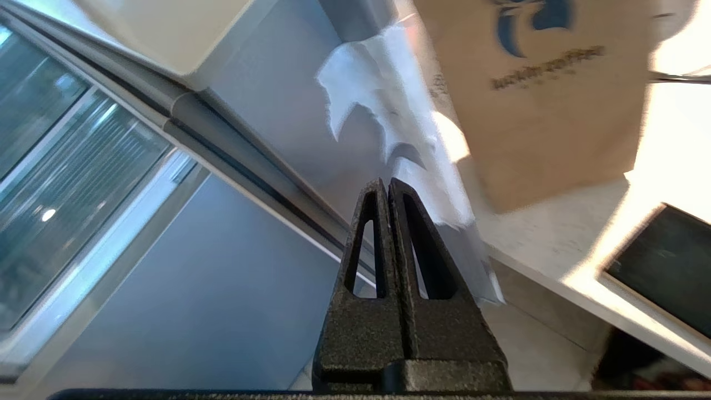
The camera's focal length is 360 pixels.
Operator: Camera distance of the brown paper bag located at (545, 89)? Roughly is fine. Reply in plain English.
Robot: 10 inches from the camera.
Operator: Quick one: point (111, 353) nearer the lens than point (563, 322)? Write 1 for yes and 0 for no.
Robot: 1
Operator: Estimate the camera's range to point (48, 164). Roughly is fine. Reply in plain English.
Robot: The camera is 23 inches from point (48, 164).
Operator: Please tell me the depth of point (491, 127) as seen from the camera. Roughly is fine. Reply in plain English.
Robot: Estimated at 11 inches.
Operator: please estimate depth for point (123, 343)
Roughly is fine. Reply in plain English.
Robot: Roughly 28 inches.
